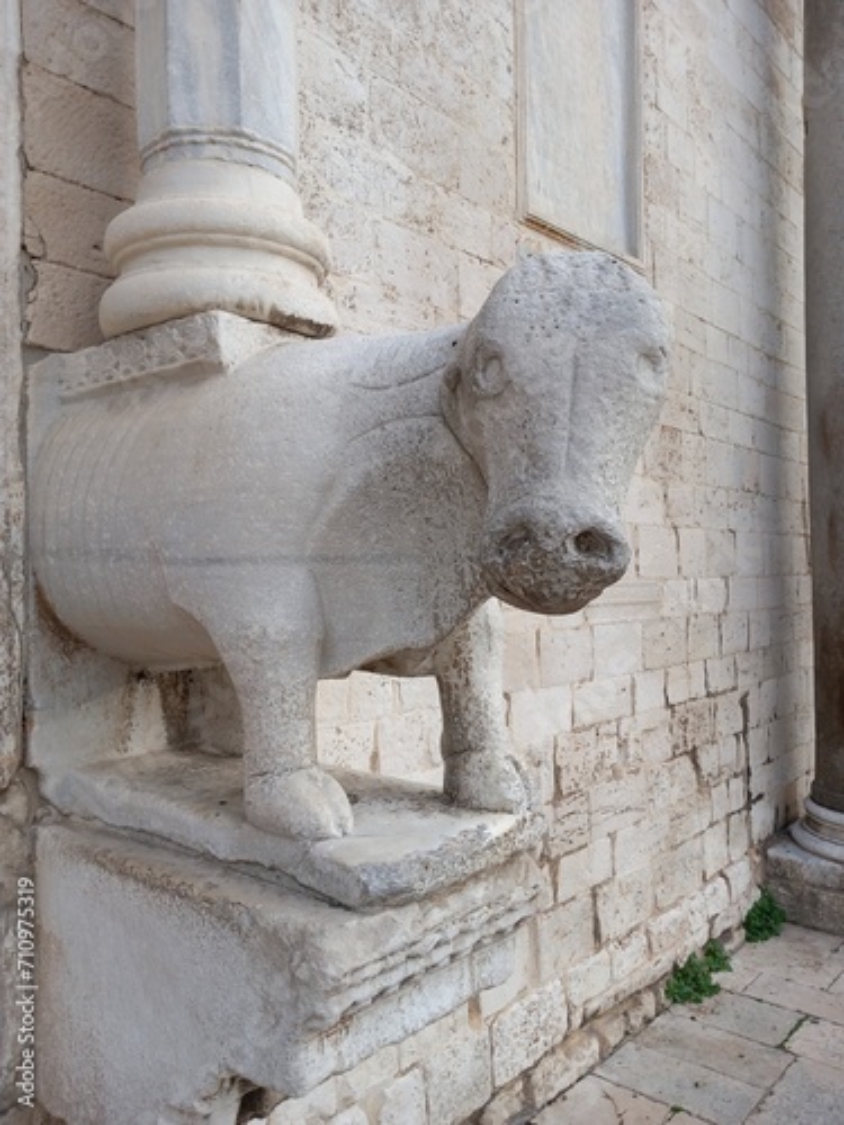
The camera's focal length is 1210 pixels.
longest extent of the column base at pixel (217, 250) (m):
0.36
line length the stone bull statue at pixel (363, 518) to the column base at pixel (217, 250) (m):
0.56
